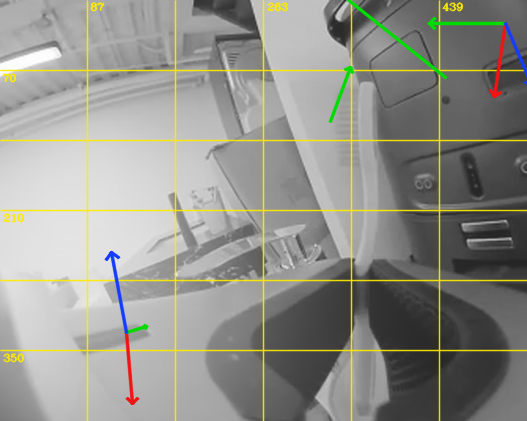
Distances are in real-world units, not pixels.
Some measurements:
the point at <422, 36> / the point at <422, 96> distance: 121 mm
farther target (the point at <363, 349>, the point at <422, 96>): the point at <422, 96>
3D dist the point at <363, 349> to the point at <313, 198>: 737 mm
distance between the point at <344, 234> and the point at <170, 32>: 2684 mm
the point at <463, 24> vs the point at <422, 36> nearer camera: the point at <463, 24>
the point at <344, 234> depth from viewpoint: 724 mm
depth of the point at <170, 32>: 2155 mm
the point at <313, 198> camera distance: 835 mm
